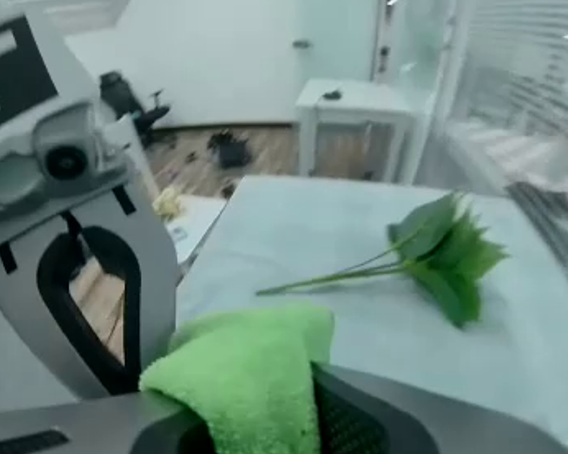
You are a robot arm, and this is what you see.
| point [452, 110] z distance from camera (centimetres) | 82.7 |
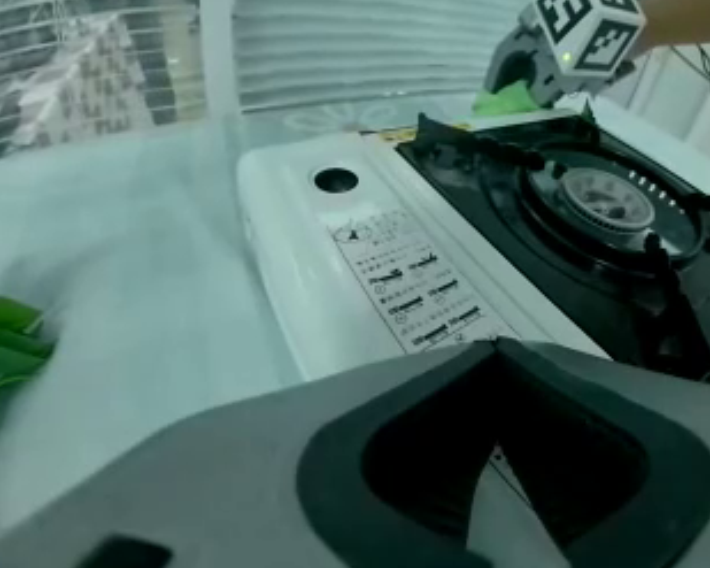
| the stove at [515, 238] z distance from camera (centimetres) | 15.7 |
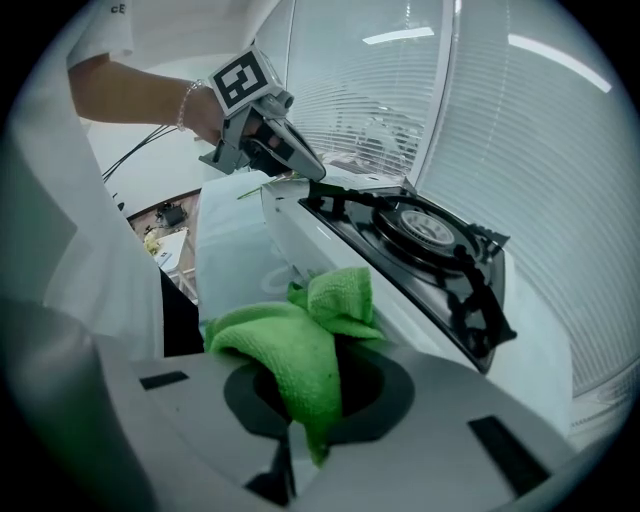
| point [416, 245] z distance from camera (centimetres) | 11.2 |
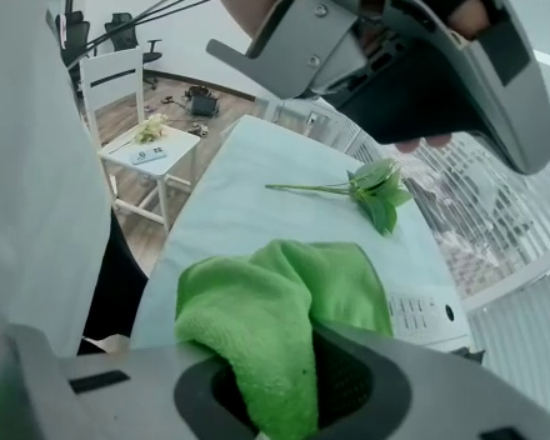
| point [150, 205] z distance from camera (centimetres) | 111.5 |
